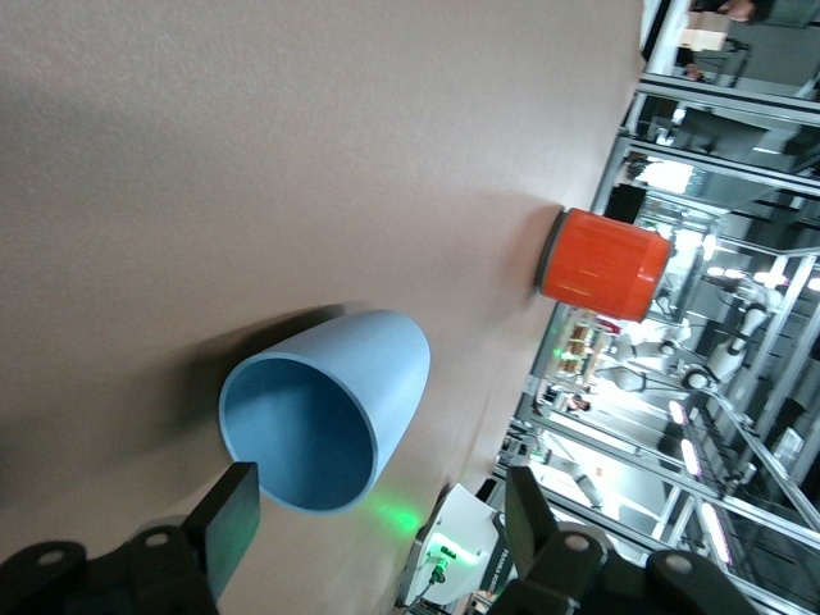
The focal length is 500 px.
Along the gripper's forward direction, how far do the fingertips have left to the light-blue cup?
11 centimeters from the fingertips.
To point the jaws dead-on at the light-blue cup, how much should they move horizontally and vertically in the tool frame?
4 centimeters to the left and 0 centimeters up, then it's aligned.
